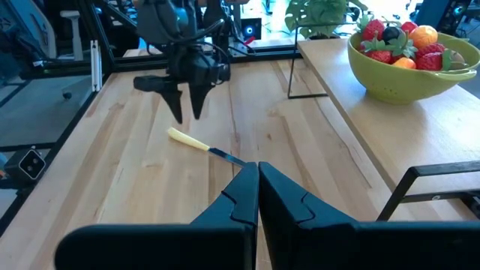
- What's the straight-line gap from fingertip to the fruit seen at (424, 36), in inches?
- ~12.2 inches
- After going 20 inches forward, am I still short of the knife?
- no
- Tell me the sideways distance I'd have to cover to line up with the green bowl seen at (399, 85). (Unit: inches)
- right: 7.1 inches
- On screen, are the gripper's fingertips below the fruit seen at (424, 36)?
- yes
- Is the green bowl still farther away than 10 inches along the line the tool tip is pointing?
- no
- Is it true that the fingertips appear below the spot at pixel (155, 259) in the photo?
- no
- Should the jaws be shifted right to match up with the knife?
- no
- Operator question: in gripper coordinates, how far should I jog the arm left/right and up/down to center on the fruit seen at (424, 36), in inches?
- right: 8.3 inches, then up: 2.5 inches
